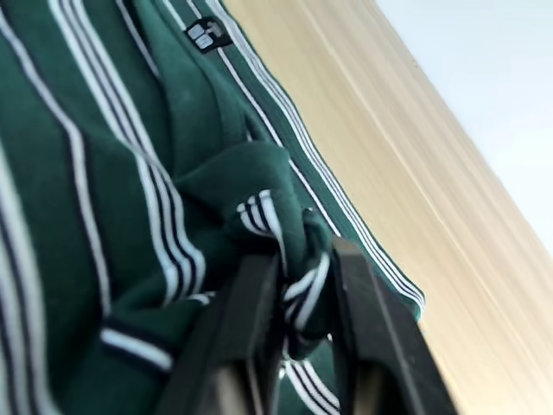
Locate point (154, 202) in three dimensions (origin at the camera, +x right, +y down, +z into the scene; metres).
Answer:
(-0.046, -0.007, 0.094)

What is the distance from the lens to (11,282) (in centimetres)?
6.6

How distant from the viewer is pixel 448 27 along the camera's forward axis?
18.73 inches

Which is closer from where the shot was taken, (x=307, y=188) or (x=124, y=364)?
(x=124, y=364)

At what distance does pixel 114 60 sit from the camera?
4.60 inches

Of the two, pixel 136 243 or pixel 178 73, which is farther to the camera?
pixel 178 73

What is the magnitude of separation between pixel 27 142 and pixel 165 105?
2.41 inches

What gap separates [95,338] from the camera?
0.229ft

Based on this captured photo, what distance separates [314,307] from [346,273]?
1.3cm

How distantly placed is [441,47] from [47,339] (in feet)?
2.157

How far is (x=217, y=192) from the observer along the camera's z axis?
0.327 ft

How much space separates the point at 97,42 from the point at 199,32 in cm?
6.8

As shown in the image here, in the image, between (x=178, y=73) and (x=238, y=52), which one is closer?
(x=178, y=73)

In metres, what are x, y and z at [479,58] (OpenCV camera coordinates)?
(0.346, -0.290, 0.458)

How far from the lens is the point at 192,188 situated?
0.104 m

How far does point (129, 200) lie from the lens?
8.9cm

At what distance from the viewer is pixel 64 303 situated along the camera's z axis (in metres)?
0.071

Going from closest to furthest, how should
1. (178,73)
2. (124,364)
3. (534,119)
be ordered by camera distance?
1. (124,364)
2. (178,73)
3. (534,119)

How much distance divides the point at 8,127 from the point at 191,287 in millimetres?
72

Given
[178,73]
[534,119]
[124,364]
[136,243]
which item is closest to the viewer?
[124,364]

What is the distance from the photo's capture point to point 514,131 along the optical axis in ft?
1.471

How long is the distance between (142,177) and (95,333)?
0.052 metres

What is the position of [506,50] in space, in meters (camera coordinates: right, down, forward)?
(0.377, -0.289, 0.432)
